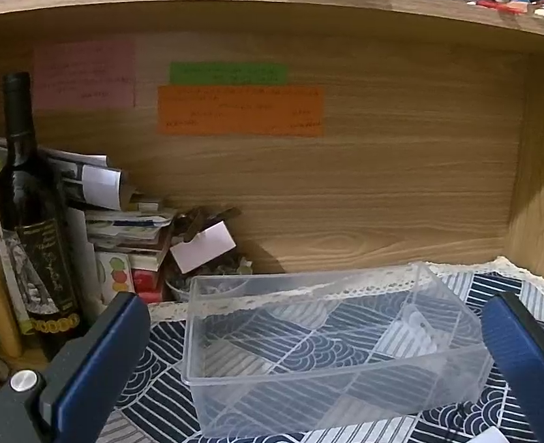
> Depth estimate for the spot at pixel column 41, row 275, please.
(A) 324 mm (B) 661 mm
A
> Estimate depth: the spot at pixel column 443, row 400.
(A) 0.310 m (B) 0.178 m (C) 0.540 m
A
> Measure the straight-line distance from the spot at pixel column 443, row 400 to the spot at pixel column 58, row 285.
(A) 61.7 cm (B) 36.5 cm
B
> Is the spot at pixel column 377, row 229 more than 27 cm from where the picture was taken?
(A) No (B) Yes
B
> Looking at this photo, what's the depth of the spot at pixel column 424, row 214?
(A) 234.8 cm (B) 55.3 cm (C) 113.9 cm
B
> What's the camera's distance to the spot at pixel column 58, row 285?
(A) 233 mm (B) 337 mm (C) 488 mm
B
